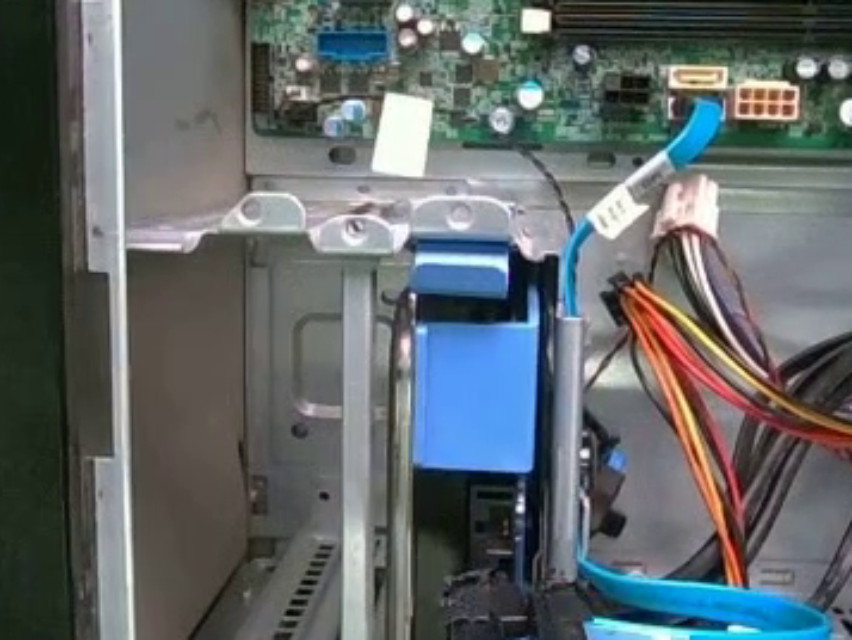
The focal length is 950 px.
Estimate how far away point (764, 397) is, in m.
0.241
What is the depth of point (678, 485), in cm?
32.1
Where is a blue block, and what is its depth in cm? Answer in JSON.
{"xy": [476, 371], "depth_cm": 16.6}
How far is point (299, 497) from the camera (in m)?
0.334
